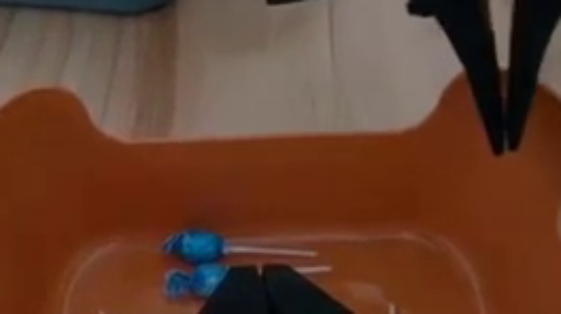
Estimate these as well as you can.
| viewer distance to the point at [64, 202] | 36 cm |
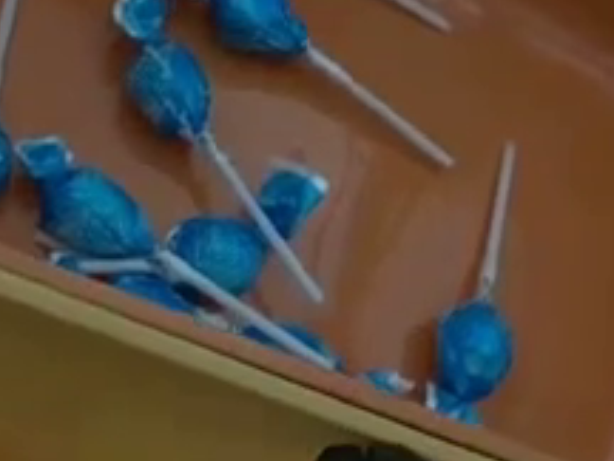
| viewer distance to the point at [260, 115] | 26 cm |
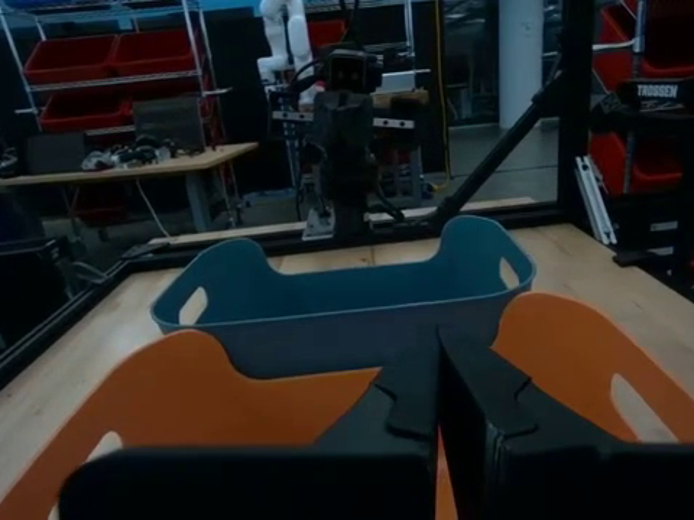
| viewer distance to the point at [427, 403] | 7 cm |
